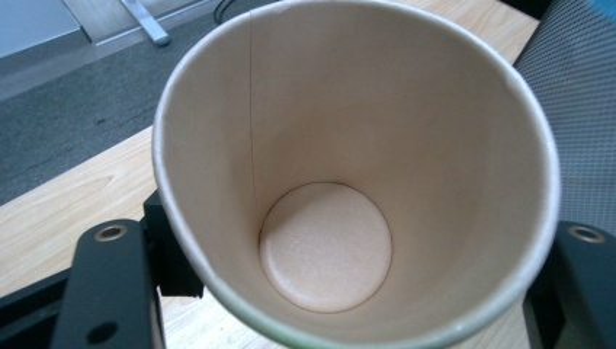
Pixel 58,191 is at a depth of 13 in.
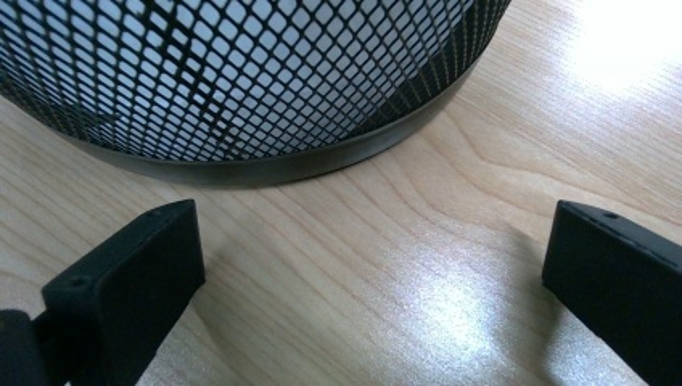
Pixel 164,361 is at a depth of 4 in.
